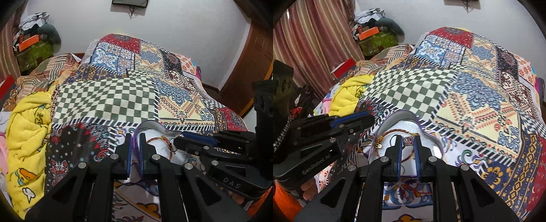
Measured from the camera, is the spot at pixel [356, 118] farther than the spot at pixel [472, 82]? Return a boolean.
False

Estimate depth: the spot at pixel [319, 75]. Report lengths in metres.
1.096

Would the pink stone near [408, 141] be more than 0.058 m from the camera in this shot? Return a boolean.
True

